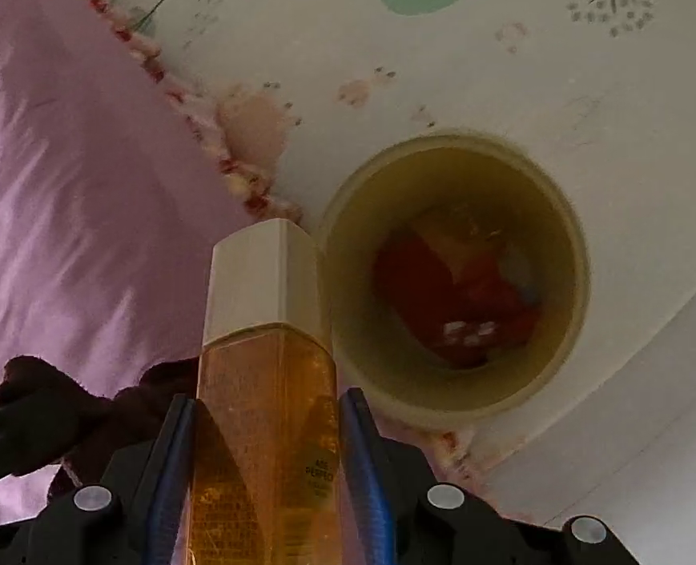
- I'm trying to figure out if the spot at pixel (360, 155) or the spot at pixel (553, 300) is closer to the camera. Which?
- The spot at pixel (553, 300)
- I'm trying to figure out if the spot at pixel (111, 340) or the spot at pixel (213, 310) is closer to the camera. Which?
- The spot at pixel (213, 310)
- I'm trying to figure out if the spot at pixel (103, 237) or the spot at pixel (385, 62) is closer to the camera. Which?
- The spot at pixel (103, 237)
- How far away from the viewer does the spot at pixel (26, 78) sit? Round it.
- ~34 centimeters
